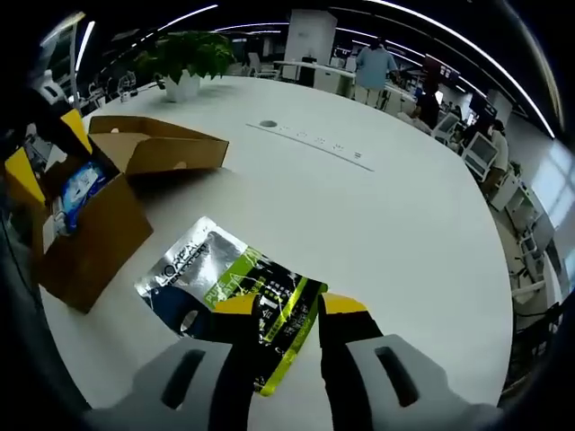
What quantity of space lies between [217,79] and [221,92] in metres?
0.40

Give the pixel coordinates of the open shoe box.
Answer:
(99, 215)

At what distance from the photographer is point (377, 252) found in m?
0.21

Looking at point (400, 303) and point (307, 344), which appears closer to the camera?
point (307, 344)

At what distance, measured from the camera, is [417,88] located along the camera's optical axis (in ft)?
10.86

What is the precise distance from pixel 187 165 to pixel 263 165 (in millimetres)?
126

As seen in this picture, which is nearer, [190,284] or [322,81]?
[190,284]

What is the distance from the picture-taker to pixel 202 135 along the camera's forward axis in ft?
0.85

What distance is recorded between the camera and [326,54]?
12.659ft

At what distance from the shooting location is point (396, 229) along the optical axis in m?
0.23

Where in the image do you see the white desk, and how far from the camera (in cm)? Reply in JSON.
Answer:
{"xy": [377, 224], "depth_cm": 23.6}

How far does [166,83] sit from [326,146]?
63.0 centimetres

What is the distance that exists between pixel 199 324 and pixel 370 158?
1.304 ft

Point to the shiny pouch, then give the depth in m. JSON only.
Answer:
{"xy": [232, 289], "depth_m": 0.159}

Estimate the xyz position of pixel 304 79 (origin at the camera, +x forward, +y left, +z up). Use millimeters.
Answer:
(3760, -377, 3207)

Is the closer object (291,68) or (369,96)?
(369,96)

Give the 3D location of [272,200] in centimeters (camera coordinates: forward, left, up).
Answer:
(24.2, 2.0, 1.5)

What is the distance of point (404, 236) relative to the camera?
22.8cm

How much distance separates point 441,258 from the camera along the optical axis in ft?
0.69

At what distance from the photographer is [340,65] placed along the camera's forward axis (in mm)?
3898
